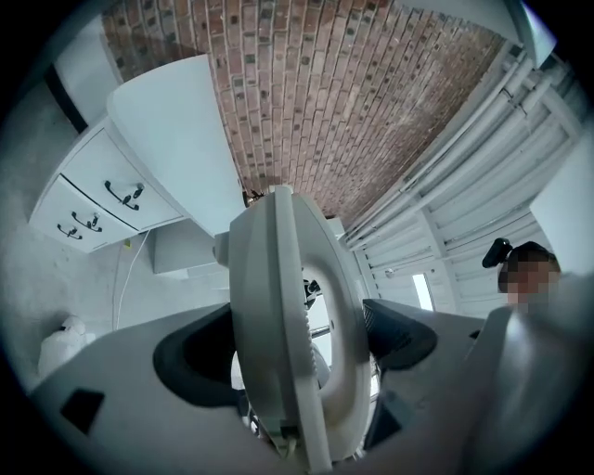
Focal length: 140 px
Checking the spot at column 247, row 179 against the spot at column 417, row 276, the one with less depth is the spot at column 247, row 179.
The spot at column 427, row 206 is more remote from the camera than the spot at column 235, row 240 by 131.2cm.
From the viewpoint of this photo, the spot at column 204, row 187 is 32.5cm away.
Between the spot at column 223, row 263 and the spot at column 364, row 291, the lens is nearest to the spot at column 223, row 263.
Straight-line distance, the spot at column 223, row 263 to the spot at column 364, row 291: 339.7cm.
